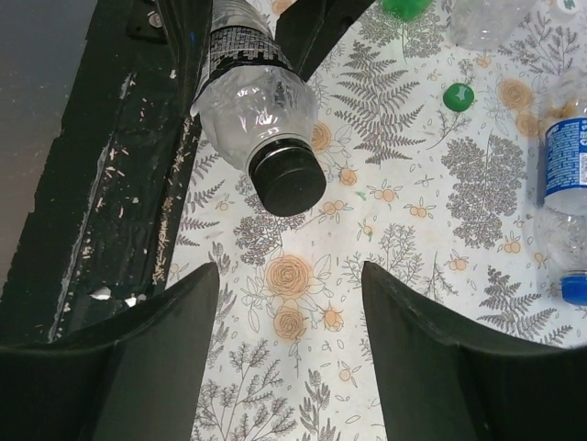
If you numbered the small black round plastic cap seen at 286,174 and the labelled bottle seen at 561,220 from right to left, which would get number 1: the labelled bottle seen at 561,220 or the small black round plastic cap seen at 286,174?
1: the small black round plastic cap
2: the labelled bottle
2

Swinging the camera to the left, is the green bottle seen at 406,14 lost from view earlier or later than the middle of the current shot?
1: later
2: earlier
2

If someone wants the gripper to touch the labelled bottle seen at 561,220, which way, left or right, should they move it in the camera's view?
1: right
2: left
1

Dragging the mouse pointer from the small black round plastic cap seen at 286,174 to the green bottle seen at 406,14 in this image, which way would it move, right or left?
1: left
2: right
2

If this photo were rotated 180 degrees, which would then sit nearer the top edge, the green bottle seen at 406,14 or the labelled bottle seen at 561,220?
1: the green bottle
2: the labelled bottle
2

